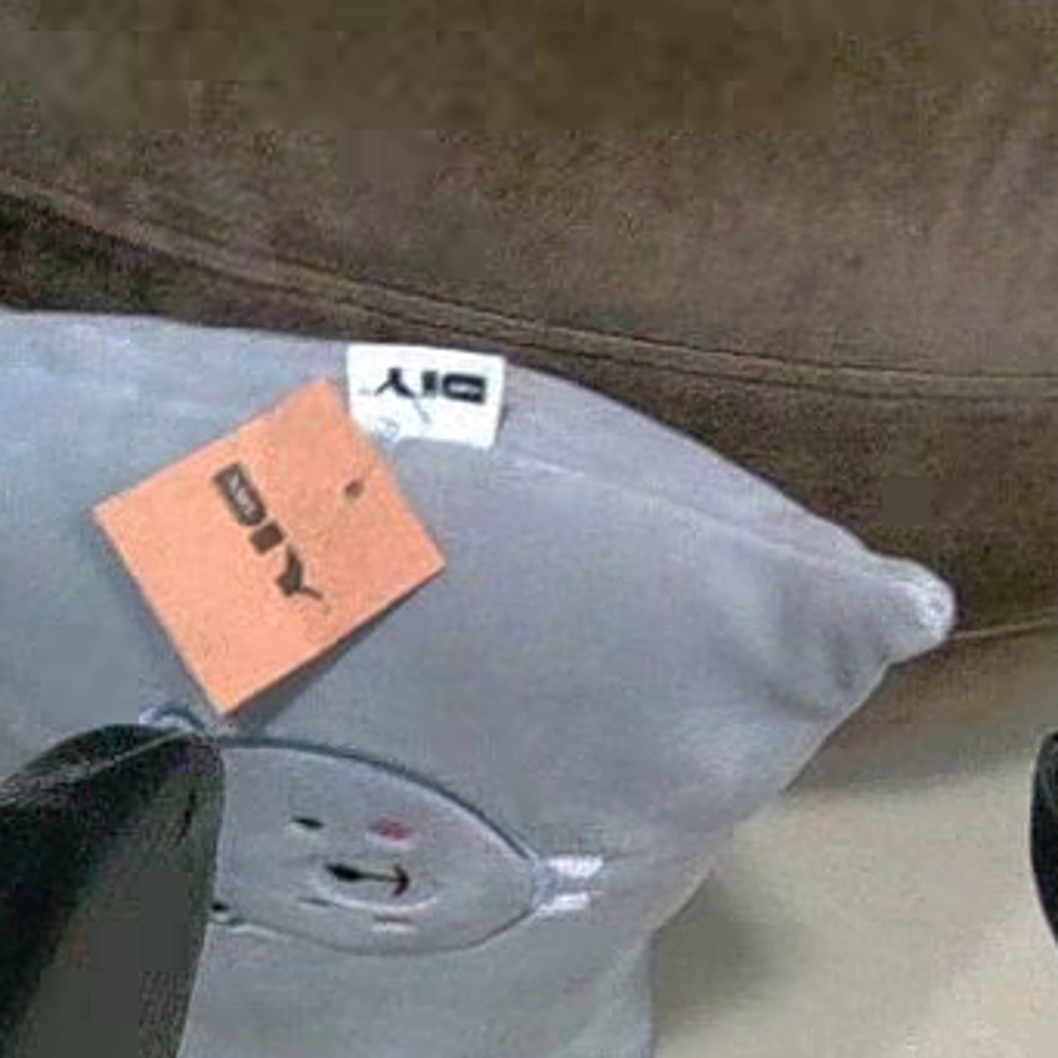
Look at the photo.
the orange paper tag seen at x=276, y=536 width, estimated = 2 inches
